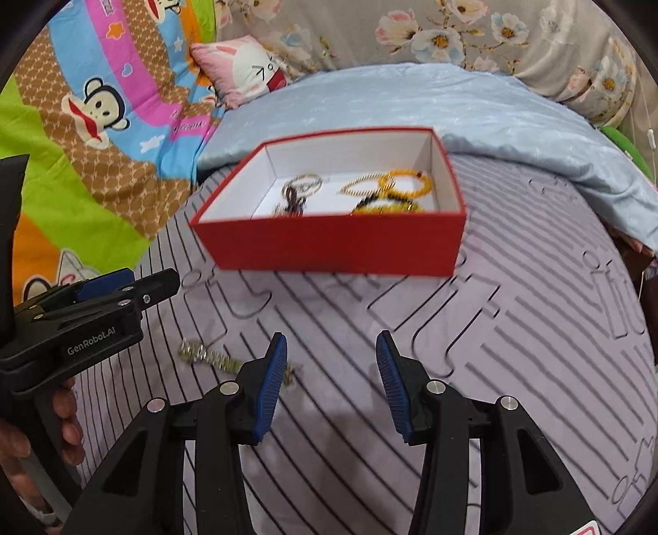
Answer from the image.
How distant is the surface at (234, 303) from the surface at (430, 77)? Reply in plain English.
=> roughly 965mm
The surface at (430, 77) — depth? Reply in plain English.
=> The surface at (430, 77) sits about 651mm away.
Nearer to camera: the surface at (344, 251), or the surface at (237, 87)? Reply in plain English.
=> The surface at (344, 251), by the look of it.
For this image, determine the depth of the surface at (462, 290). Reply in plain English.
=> Around 184mm.
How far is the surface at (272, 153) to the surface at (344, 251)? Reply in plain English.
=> Best guess: 220mm.
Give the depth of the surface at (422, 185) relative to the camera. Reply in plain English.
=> It's about 282mm away.
